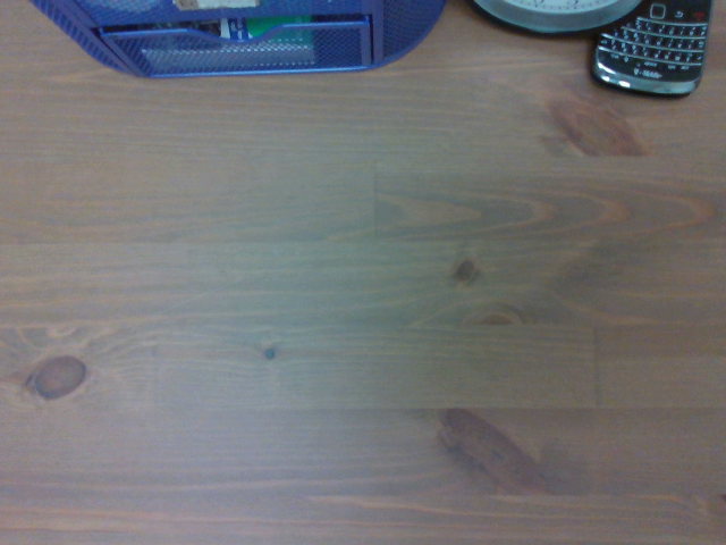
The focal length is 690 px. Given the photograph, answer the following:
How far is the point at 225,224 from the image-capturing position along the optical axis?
16.90 inches

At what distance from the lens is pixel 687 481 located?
40.5cm

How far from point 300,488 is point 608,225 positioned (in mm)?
244

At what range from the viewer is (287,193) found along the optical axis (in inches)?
16.92

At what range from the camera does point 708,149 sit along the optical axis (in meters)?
0.423

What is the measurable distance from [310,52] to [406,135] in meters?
0.077

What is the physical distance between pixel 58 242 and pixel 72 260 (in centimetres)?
1.5

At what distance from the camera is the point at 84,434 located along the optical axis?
0.418 metres

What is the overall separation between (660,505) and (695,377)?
7.8 cm

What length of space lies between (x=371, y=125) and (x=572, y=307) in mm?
166

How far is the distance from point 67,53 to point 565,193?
32.6cm

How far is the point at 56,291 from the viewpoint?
428mm

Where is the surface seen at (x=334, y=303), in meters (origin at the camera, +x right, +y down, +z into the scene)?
(-0.019, 0.023, 0.422)

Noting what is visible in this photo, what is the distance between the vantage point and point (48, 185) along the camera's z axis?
1.432ft

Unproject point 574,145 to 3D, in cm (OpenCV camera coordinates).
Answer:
(12.9, -7.4, 42.5)

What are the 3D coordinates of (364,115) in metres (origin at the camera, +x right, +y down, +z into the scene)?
(0.000, -0.095, 0.433)

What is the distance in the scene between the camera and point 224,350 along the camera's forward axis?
0.421m

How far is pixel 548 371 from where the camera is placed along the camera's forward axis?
1.354 feet
